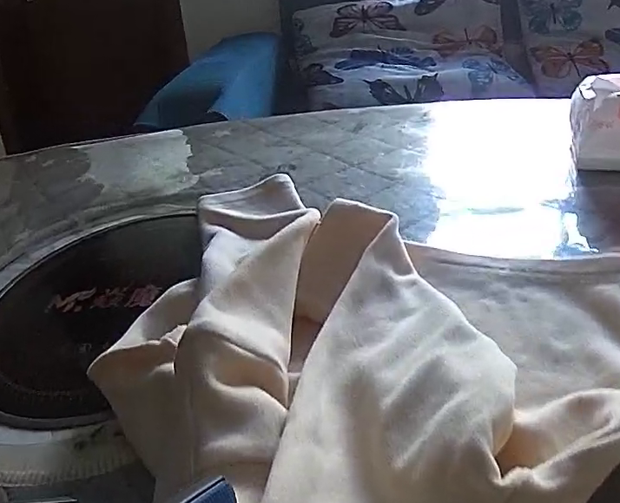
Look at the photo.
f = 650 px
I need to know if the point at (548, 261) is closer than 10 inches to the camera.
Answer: no
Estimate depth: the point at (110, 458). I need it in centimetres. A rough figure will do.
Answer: 28 centimetres
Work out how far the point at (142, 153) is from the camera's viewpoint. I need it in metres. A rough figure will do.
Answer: 0.67 metres
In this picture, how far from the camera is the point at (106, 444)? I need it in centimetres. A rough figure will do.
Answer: 29 centimetres
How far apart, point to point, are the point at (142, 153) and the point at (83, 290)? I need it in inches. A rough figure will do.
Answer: 11 inches
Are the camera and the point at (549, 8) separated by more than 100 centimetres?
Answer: yes
